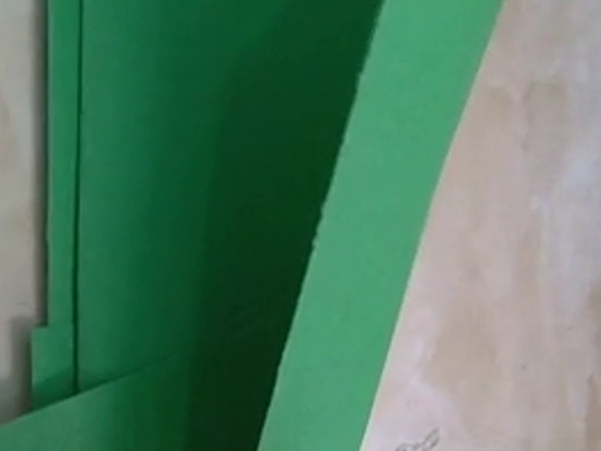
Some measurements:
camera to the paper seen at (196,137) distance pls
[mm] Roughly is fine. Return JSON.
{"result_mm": 88}
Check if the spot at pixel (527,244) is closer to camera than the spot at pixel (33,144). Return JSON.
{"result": false}
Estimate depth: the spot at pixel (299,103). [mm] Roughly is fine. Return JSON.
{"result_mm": 97}
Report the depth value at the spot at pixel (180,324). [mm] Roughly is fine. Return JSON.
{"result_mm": 86}
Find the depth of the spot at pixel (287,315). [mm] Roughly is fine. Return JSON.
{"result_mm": 97}
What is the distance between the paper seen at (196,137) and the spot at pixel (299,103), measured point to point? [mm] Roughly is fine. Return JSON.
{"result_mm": 14}
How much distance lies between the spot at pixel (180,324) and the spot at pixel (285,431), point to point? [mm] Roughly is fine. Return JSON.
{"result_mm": 17}
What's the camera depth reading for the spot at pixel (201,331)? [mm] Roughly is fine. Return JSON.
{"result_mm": 88}
